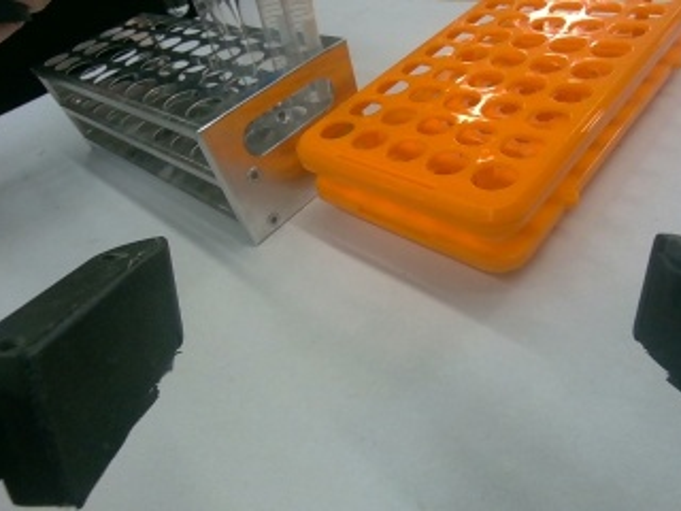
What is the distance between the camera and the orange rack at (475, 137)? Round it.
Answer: ~8 inches
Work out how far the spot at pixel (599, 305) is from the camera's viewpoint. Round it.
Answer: ~7 inches
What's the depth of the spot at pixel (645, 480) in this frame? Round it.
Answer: ~5 inches
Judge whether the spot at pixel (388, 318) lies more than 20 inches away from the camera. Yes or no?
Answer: no
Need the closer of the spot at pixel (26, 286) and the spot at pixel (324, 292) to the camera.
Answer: the spot at pixel (324, 292)
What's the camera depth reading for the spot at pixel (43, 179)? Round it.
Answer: ~15 inches
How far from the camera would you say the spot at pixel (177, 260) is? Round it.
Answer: ~11 inches
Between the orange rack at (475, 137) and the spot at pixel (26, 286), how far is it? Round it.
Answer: ~11 inches
